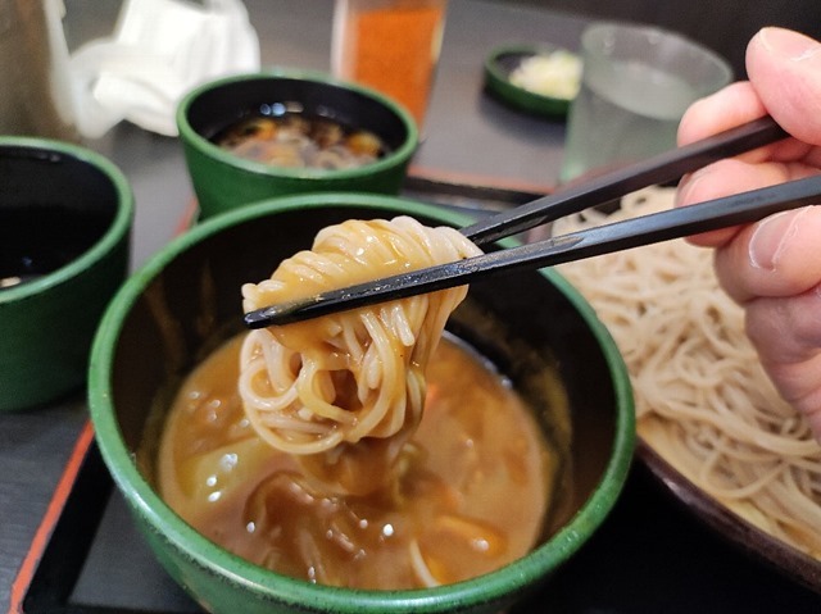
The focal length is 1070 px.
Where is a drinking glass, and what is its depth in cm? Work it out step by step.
Pixel: (634, 94)
Opposite edges: (561, 172), (692, 41)
Apparent size = √((692 - 561)² + (172 - 41)²) = 185 px
Physical size ≈ 7.9 cm
Depth = focal length · physical size / apparent size = 1070 · 7.9 / 185 = 45.7 cm
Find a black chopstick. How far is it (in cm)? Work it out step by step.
Pixel: (627, 181)
Opposite edges: (468, 237), (779, 127)
Apparent size = √((779 - 468)² + (237 - 127)²) = 330 px
Physical size ≈ 8.8 cm
Depth = focal length · physical size / apparent size = 1070 · 8.8 / 330 = 28.5 cm
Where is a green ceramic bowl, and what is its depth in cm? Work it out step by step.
Pixel: (300, 96)
Opposite edges: (182, 142), (416, 132)
Apparent size = √((416 - 182)² + (142 - 132)²) = 234 px
Physical size ≈ 8.7 cm
Depth = focal length · physical size / apparent size = 1070 · 8.7 / 234 = 39.8 cm
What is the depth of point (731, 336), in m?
0.363
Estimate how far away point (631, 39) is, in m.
0.480
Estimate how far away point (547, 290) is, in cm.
31.1
